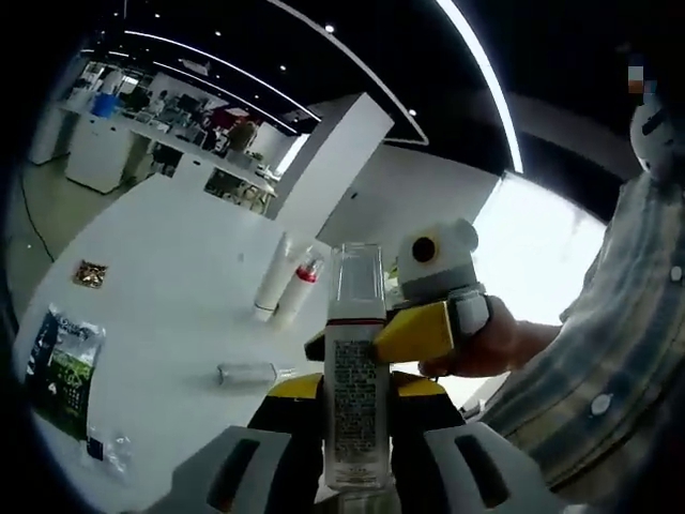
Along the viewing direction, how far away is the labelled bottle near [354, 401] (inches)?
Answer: It's about 3.3 inches away.
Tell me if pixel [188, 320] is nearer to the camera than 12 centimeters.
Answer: No.
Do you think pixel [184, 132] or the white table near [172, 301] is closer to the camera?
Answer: Should be the white table near [172, 301].
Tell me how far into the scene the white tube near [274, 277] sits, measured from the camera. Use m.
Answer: 0.377 meters from the camera.
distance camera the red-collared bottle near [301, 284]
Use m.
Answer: Estimated at 0.403 meters.
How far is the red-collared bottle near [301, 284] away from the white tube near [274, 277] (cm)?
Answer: Close to 5.1 centimeters.
